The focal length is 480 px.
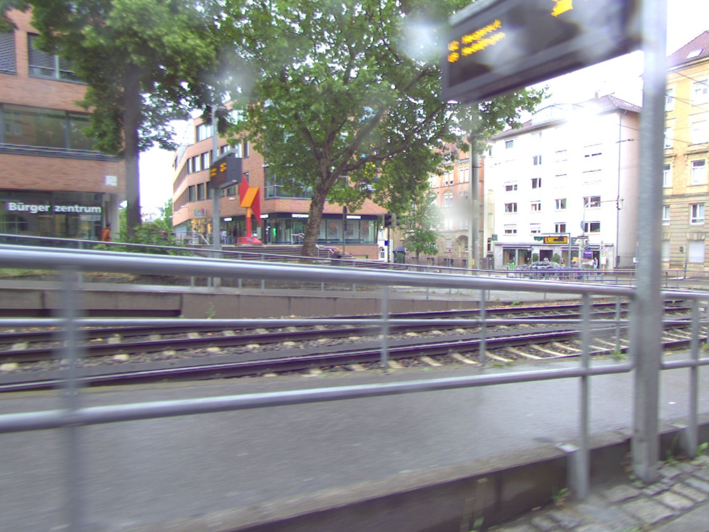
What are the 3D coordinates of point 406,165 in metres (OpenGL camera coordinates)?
(2.71, 5.01, -24.78)

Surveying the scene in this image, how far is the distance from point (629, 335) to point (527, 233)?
179 ft

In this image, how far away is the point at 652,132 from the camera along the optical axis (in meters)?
2.72

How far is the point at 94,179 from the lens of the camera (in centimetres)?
2432

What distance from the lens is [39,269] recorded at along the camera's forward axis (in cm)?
1431

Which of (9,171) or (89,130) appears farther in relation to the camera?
(9,171)

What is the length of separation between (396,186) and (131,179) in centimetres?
1348

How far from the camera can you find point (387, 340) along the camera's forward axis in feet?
27.5

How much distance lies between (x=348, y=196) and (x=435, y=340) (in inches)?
774

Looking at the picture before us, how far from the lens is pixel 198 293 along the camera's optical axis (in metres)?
10.3

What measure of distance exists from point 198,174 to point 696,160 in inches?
2120

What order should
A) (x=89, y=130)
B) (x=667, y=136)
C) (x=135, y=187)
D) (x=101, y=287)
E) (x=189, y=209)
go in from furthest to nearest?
(x=189, y=209)
(x=89, y=130)
(x=135, y=187)
(x=101, y=287)
(x=667, y=136)

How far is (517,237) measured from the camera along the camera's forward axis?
63.1m

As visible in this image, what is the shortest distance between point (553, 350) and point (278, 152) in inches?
639

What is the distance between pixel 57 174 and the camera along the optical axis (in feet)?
77.3

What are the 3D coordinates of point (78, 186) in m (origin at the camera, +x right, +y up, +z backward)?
(-13.53, 3.76, -24.04)

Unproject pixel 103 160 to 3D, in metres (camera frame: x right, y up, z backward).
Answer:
(-12.56, 5.07, -24.46)

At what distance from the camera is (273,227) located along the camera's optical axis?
4538 centimetres

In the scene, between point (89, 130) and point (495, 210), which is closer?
point (89, 130)

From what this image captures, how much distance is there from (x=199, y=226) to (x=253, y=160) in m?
18.7

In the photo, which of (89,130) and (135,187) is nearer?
(135,187)

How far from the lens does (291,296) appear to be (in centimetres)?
1136

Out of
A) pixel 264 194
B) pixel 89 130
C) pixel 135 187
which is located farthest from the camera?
pixel 264 194
